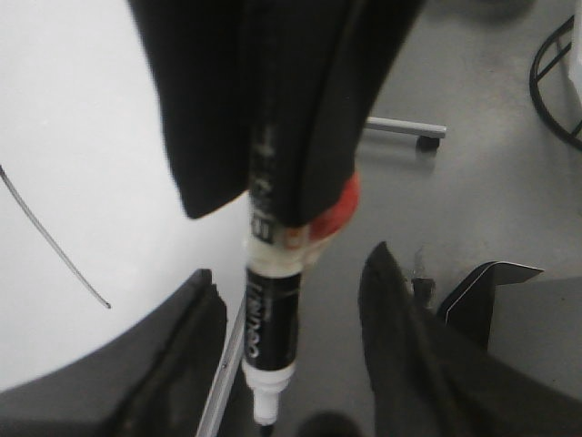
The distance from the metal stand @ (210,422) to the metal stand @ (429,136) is 96.5 cm.
